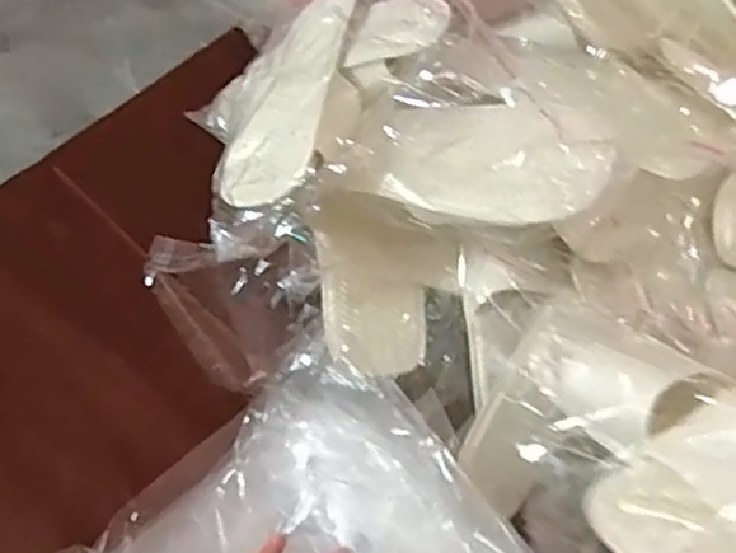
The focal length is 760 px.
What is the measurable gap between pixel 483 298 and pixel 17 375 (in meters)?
0.44

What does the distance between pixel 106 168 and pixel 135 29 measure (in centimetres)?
116.1

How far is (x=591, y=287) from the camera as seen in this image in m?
0.63

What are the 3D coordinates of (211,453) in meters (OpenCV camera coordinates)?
(-0.129, 0.145, 0.622)

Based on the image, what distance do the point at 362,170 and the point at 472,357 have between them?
0.19 metres

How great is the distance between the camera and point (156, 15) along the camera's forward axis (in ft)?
5.90

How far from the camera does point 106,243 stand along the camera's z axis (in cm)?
76.9

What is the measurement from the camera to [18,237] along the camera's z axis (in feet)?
2.40

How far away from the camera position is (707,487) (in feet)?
1.41

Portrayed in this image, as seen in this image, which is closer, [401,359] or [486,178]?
[486,178]

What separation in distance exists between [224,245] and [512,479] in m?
0.28

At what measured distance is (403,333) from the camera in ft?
2.11

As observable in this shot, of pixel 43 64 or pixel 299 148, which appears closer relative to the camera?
pixel 299 148

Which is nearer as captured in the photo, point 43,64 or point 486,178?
point 486,178

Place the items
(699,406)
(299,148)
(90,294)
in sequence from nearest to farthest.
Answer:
(699,406) → (299,148) → (90,294)

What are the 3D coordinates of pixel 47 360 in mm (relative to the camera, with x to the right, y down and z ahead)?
(-311, 82, 721)

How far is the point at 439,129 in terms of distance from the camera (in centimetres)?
58.4

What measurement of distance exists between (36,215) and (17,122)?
1.10 meters

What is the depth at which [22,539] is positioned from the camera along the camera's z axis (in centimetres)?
63.1

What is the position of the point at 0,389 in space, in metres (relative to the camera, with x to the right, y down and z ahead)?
(-0.343, 0.106, 0.691)

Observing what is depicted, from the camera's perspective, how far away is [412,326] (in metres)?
0.65

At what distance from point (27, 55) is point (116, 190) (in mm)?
1228

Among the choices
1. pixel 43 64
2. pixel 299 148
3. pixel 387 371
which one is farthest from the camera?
pixel 43 64
